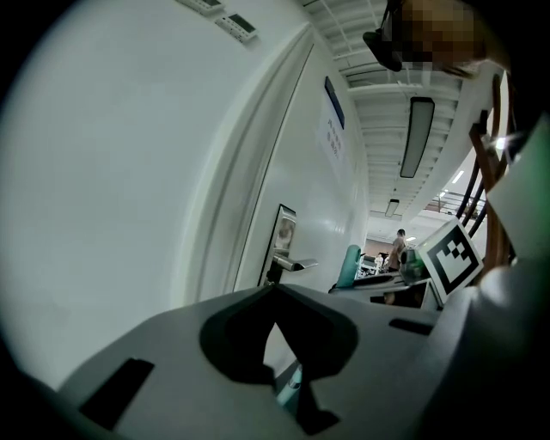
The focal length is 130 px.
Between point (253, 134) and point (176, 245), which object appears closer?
point (176, 245)

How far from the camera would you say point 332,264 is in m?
0.77

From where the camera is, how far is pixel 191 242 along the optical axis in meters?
0.15

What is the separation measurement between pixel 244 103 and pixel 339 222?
736 mm

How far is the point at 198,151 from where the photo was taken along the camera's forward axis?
0.518 ft

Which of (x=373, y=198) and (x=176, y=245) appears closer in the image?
(x=176, y=245)

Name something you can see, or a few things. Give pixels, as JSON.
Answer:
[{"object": "corridor", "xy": [397, 246]}]

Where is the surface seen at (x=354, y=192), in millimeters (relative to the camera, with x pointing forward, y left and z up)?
(1012, -694, 242)

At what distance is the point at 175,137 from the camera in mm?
131

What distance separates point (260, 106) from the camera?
18.6cm

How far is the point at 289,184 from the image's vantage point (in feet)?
1.03

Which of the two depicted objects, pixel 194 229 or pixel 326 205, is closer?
pixel 194 229

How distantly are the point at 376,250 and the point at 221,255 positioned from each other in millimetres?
7143

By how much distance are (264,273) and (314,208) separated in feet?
0.92

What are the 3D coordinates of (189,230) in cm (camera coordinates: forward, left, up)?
(15.6, 11.4, -1.5)

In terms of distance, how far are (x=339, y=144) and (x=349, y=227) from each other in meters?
0.71

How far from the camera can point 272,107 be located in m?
0.22

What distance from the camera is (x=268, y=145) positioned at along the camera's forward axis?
24.3 centimetres
